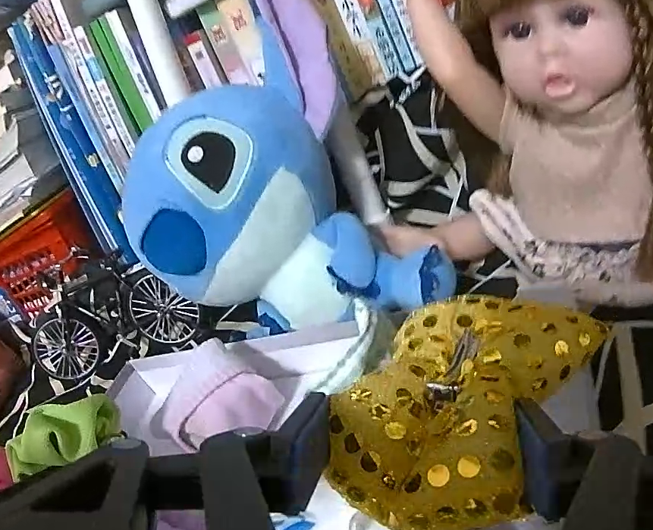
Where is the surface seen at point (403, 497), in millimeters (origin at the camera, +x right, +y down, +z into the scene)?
(19, 61, 138)

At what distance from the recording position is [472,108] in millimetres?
278

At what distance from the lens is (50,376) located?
0.509 metres

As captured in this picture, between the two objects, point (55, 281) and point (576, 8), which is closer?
point (576, 8)

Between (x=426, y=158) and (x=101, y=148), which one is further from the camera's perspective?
(x=101, y=148)

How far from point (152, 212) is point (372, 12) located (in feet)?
0.651

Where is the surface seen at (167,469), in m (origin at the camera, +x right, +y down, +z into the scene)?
(-0.029, 0.036, 0.095)

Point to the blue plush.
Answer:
[245,199]

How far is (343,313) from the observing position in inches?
12.74

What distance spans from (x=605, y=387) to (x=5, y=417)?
1.725ft

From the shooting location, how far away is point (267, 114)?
0.304 meters

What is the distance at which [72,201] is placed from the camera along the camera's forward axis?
0.470 metres

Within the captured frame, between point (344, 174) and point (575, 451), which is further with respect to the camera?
point (344, 174)

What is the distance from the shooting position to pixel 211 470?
0.090 meters

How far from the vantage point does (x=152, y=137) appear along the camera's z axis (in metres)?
0.318

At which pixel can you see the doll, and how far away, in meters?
[594,115], 0.236 meters

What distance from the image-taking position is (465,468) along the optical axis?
5.35 inches

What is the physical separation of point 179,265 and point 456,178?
19.1 cm

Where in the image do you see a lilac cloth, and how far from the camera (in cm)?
(222,403), 29.3 cm

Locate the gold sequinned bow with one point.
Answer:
[457, 396]

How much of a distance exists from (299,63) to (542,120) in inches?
5.69
